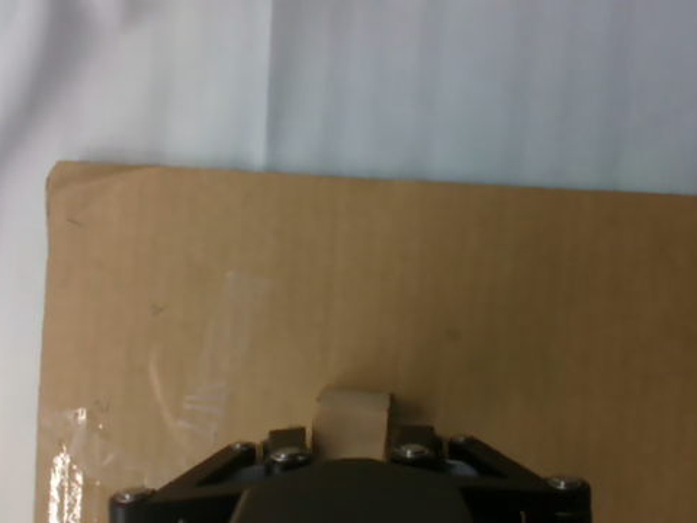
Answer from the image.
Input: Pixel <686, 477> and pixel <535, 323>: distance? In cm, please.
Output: 8.5 cm
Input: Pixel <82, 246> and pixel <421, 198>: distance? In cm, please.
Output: 14.9 cm
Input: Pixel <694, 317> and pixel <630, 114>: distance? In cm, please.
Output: 8.6 cm
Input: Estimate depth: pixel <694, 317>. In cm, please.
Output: 26.2 cm
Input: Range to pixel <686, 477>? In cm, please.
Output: 26.3 cm
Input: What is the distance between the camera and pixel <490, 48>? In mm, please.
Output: 274 mm
